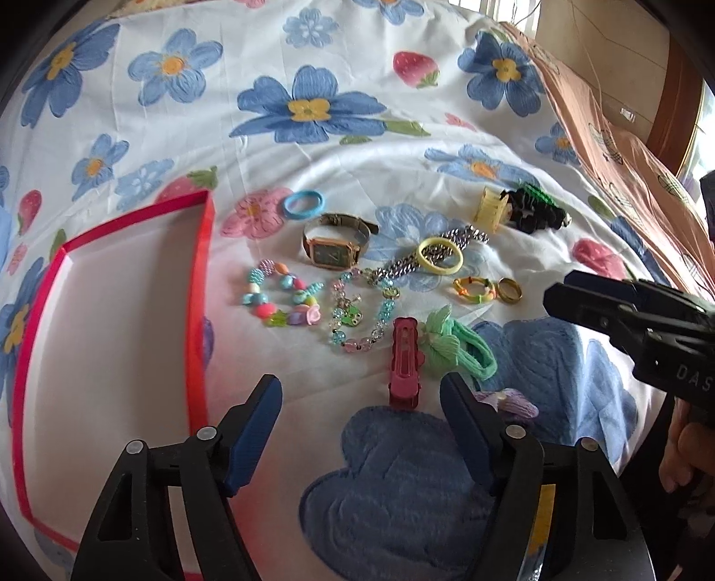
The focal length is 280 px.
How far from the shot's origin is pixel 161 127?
317 mm

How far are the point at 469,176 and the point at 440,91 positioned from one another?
14.79 inches

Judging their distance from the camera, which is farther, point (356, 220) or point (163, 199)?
point (163, 199)

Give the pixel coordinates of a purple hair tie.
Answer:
(514, 400)

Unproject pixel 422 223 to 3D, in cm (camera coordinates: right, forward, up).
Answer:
(5.7, 24.8, 7.8)

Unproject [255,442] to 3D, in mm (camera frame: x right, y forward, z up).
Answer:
(-36, 81, -46)

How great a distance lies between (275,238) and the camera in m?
0.231

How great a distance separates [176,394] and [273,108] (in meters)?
0.495

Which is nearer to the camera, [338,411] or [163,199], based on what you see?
[338,411]

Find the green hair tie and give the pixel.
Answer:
[456, 349]

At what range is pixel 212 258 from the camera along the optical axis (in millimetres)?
209

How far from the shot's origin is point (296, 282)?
19.2 cm

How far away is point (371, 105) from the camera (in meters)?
0.428

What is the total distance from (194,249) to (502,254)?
0.275 m

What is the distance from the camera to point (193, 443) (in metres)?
0.065

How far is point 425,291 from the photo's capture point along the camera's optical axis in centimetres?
19.7

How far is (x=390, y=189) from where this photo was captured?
273 mm

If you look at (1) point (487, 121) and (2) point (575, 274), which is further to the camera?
(1) point (487, 121)

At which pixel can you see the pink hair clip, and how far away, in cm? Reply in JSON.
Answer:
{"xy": [404, 357], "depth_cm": 14.9}

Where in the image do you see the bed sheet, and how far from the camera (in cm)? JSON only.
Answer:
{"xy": [313, 148], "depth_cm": 32.7}

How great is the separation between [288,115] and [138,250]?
36.3 cm

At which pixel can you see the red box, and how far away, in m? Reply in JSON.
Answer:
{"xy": [199, 304], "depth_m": 0.156}
